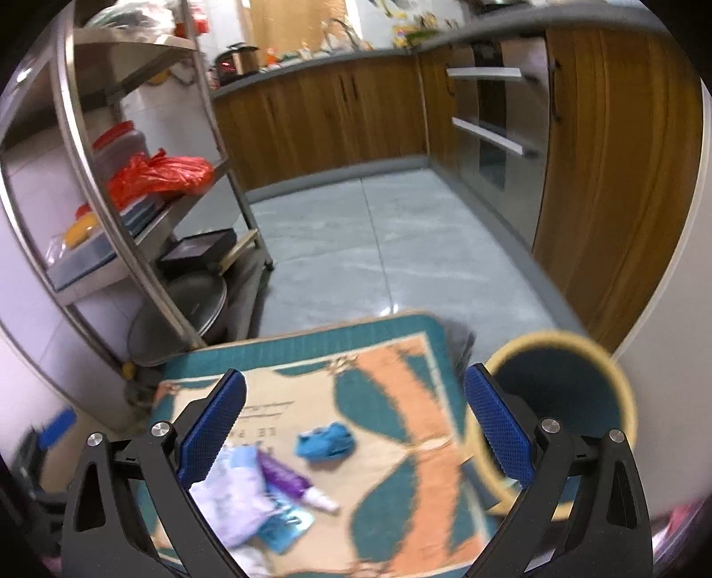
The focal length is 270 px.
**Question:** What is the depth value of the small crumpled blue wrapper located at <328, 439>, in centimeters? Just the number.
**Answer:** 27.9

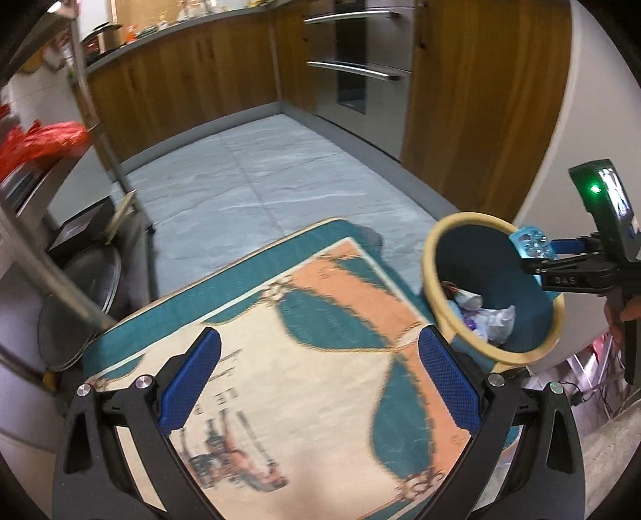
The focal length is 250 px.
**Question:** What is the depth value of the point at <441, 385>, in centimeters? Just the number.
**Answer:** 8.2

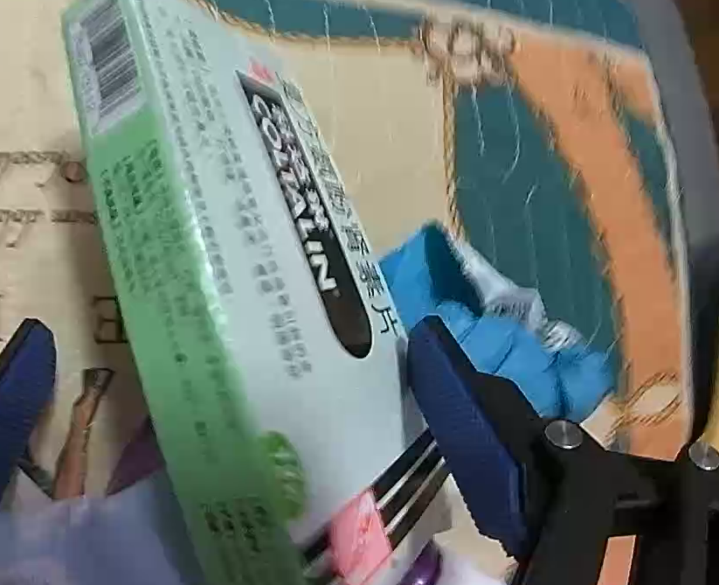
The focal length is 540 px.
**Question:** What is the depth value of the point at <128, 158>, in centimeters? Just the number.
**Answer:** 7.8

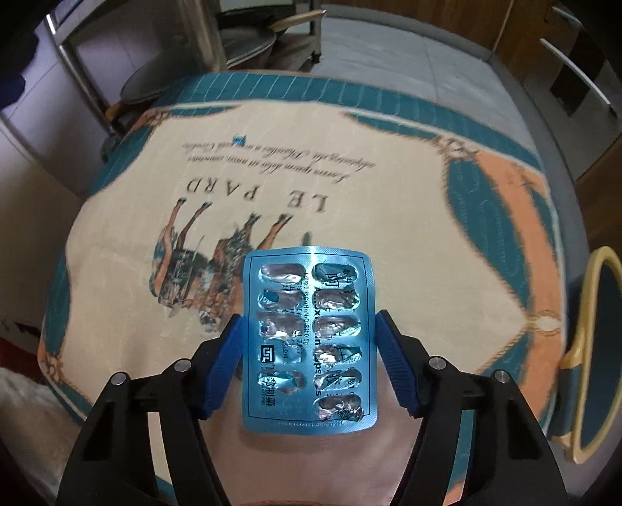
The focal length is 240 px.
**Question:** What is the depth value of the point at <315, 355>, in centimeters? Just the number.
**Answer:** 10.2

